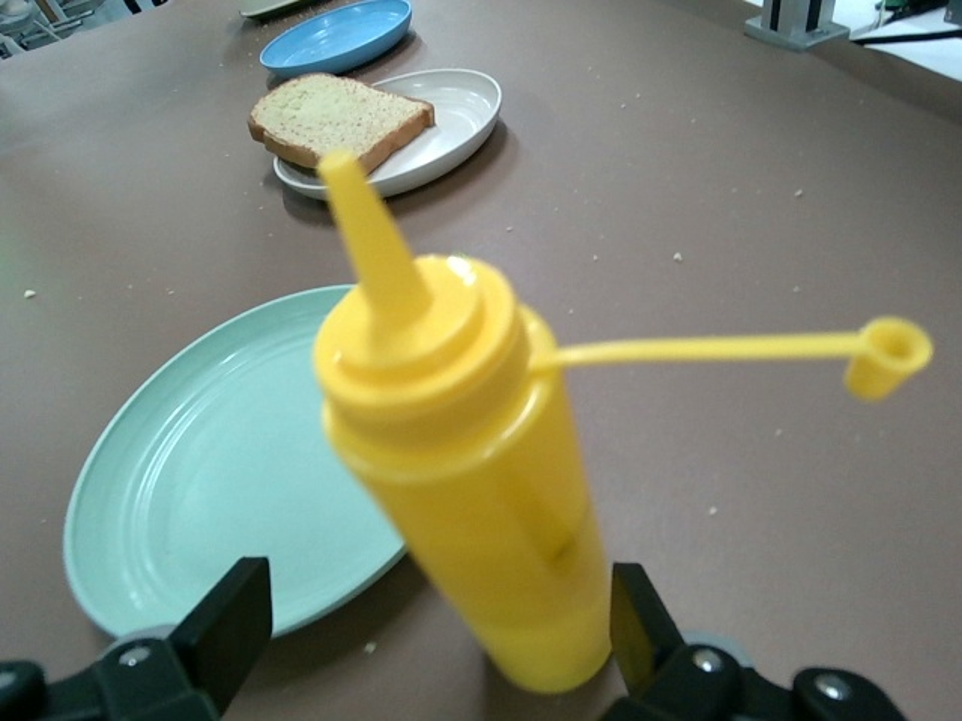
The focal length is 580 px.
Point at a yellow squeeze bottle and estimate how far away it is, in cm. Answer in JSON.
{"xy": [459, 436], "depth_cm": 9.2}
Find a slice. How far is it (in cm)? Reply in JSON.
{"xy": [319, 113], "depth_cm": 50.3}
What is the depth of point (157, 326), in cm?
40.3
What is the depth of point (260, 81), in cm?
73.6
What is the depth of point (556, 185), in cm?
40.5
